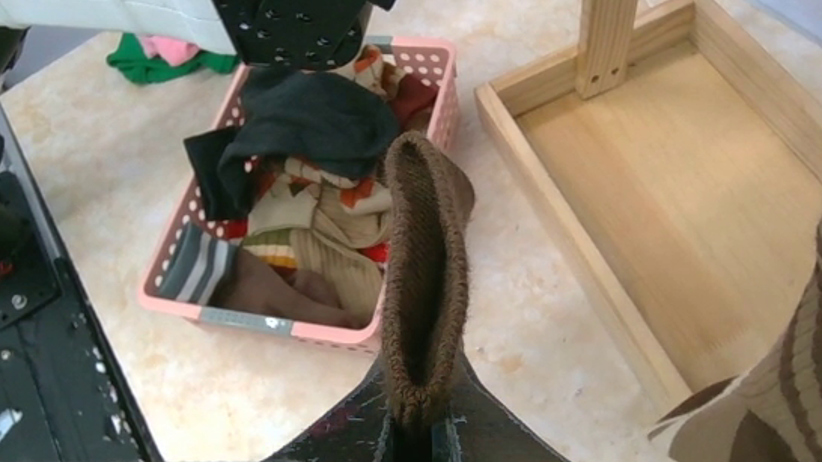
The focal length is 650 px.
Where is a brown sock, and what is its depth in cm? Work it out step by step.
Location: (426, 273)
Edges: (386, 281), (467, 283)
Span in the image = sqrt((467 - 386)^2 + (283 - 281)^2) = 81 px
Actual span: about 1.4 cm
Depth = focal length * actual span / span in the image = 650 * 1.4 / 81 = 11.2 cm
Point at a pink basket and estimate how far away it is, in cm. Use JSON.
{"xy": [422, 54], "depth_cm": 60.4}
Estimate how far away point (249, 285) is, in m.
0.56
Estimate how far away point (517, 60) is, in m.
0.68
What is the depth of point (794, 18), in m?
0.65
